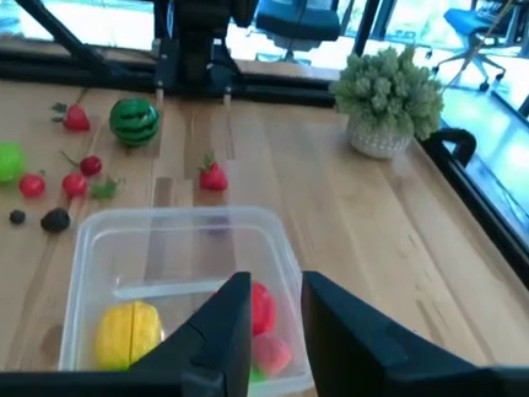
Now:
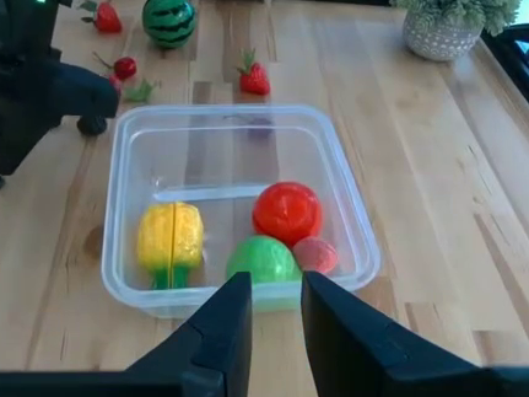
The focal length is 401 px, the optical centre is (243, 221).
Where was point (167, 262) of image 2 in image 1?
[125, 363]
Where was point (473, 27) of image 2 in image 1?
[404, 133]
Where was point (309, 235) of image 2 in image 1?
[263, 331]
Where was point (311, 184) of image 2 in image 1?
[264, 281]
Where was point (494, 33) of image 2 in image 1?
[422, 138]
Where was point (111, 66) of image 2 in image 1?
[77, 164]
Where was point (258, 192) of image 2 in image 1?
[216, 286]
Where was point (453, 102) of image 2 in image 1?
[393, 196]
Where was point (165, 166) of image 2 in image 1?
[126, 262]
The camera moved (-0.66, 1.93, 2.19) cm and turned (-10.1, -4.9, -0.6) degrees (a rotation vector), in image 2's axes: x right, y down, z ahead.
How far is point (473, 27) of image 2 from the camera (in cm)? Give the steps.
In image 1: (404, 133)
Lens distortion: small
Without the rotation = (404, 133) rotated by (10.1, 4.9, 0.6) degrees = (458, 52)
Disparity in y = 52 − 27 = 25 px
Pixels from centre = 52 − 221 = -169 px
Depth = (focal length × move down − pixels from centre × move ahead) / disparity = (401 × 1.93 − (-169) × 2.19) / 25 = (773.93 − (-370.11)) / 25 = 1144.04 / 25 = 45.8 cm
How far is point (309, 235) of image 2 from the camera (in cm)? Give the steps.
In image 1: (263, 331)
Lens distortion: small
Without the rotation = (263, 331) rotated by (10.1, 4.9, 0.6) degrees = (296, 259)
Disparity in y = 259 − 235 = 24 px
Pixels from centre = 259 − 221 = 38 px
Depth = (focal length × move down − pixels from centre × move ahead) / disparity = (401 × 1.93 − 38 × 2.19) / 24 = (773.93 − 83.22) / 24 = 690.71 / 24 = 28.8 cm
